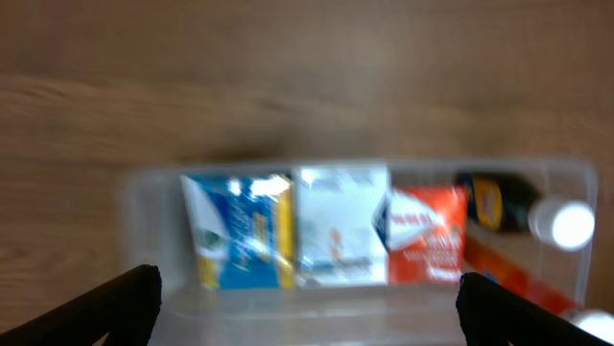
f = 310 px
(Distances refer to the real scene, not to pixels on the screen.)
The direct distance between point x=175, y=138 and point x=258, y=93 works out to 88 mm.
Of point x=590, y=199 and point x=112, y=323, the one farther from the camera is point x=590, y=199.
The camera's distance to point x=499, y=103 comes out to 298 mm.
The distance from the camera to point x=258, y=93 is 286 mm.
